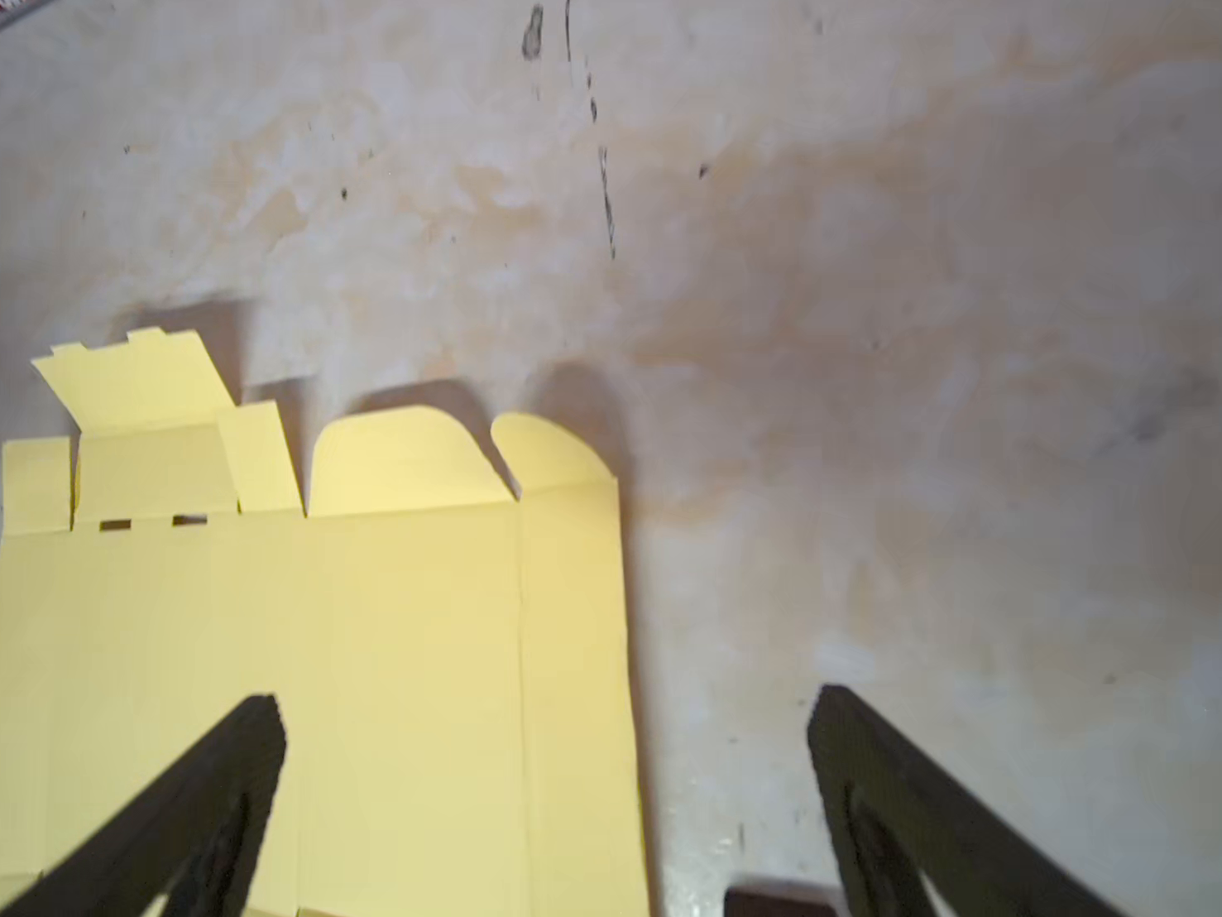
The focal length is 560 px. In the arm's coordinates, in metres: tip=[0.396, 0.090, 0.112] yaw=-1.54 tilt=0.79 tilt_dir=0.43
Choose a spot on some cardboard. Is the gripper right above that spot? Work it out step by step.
Cardboard: at (423, 609)
Going straight down, the gripper lands at: (641, 653)
Offset right in the picture: about -0.084 m
Offset up in the picture: about 0.011 m
Picture right, in the arm's axes = (cos(yaw), sin(yaw)) = (cos(-1.54), sin(-1.54)) = (0.031, -1.000)
Picture up, in the arm's axes = (-sin(yaw), cos(yaw)) = (1.000, 0.031)
Move = offset right * picture right + offset up * picture up = -0.084 * (0.031, -1.000) + 0.011 * (1.000, 0.031) = (0.008, 0.084) m
Target = tip + move = (0.396, 0.090) + (0.008, 0.084) = (0.404, 0.174) m
Distance to move = sqrt(0.008^2 + 0.084^2) = 0.084 m
Lined up (within 0.02 m)? 0.084 >= 0.02, so no
